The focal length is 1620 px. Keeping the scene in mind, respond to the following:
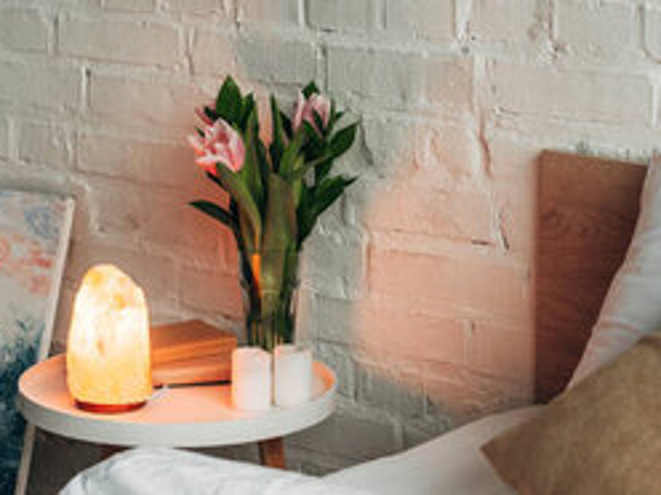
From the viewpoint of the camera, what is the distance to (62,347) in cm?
260

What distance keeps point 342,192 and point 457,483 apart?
57 cm

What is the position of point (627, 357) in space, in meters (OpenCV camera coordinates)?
(0.29, 0.11, 1.55)

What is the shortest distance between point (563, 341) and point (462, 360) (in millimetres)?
171

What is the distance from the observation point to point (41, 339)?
243 cm

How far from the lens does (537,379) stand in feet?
6.86

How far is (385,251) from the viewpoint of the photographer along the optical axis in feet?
7.22

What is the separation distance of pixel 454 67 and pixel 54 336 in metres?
0.89

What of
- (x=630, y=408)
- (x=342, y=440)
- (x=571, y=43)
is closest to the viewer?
(x=630, y=408)

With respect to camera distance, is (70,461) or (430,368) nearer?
(430,368)

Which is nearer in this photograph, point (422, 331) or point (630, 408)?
point (630, 408)

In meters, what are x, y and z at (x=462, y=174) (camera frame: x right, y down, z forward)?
(0.17, -0.10, 2.10)

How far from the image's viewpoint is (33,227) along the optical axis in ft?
8.01

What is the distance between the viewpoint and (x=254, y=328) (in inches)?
83.2

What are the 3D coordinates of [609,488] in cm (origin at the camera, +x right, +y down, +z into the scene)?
(25, 21, 142)

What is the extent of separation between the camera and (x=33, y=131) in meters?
2.49

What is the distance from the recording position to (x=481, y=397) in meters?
2.16

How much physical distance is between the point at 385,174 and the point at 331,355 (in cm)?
29

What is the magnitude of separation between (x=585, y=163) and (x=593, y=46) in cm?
14

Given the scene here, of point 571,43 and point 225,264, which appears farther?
point 225,264

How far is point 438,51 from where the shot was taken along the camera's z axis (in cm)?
208

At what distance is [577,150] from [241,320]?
0.61m

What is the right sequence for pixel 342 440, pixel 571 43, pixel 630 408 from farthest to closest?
1. pixel 342 440
2. pixel 571 43
3. pixel 630 408
